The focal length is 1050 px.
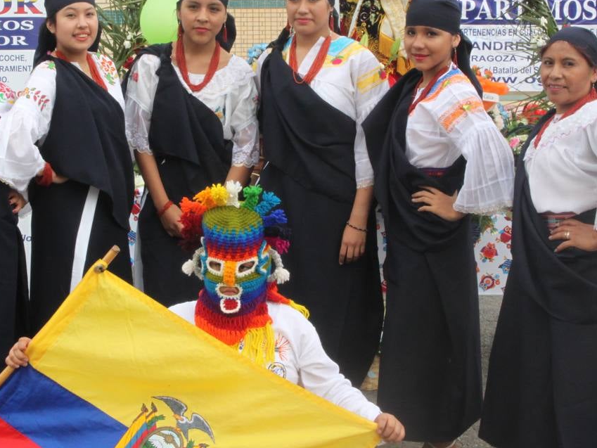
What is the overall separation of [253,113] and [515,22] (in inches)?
88.3

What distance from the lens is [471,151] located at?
153 inches

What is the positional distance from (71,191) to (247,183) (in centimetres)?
81

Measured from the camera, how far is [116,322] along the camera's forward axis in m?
3.27

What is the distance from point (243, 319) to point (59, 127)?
4.03 ft

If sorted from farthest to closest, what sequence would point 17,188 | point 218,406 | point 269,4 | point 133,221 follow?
point 269,4 → point 133,221 → point 17,188 → point 218,406

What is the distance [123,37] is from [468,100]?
254 cm

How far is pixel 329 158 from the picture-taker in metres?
4.33

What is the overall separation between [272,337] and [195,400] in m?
0.35

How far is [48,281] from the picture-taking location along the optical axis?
4194mm

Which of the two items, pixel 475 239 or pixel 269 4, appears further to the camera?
pixel 269 4

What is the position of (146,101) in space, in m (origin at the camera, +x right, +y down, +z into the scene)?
(-0.64, -0.52, 4.40)

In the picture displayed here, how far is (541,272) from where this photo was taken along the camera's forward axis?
148 inches

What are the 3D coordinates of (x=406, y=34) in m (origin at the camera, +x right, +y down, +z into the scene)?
(0.42, -0.74, 4.10)

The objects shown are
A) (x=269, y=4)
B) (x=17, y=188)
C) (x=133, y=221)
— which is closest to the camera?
(x=17, y=188)

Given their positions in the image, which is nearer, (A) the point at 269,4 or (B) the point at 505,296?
(B) the point at 505,296

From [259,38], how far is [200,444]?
778cm

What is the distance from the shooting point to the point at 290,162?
14.3 feet

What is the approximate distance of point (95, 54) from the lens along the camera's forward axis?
4.35 meters

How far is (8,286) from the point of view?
4.10m

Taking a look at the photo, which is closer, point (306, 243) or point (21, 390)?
point (21, 390)

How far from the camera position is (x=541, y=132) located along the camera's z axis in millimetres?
3873

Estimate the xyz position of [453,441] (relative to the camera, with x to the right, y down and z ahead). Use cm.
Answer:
(62, 88, 434)
